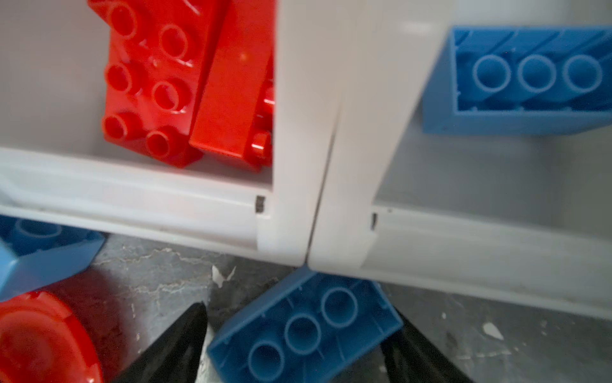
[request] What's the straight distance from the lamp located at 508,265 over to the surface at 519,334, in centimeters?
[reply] no lamp in this image
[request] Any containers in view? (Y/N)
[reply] Y
